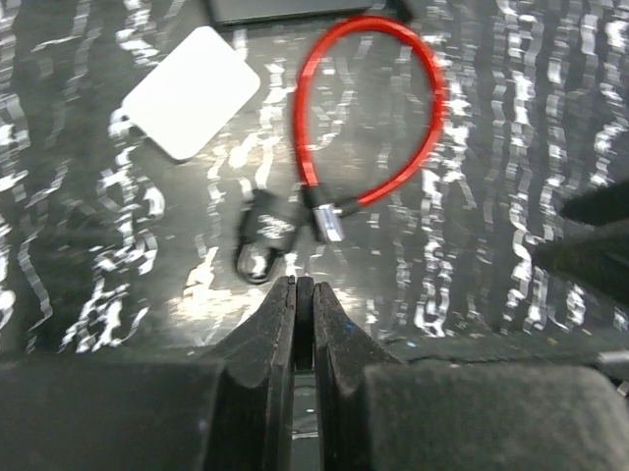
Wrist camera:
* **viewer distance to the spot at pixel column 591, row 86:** 57 centimeters.
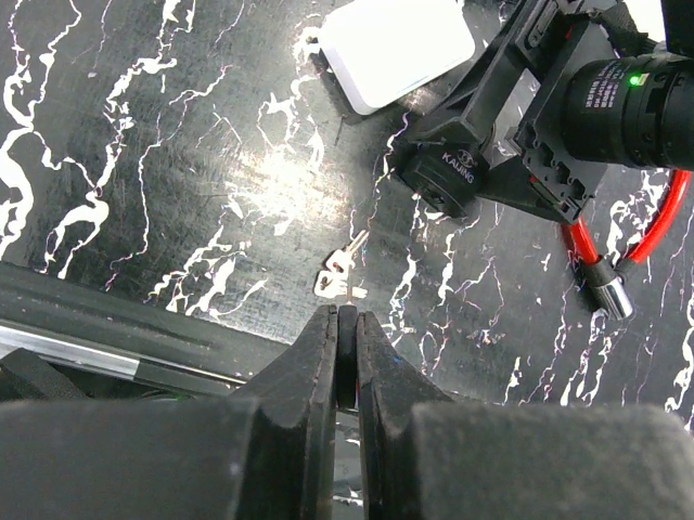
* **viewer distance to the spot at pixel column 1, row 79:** 27 centimeters.
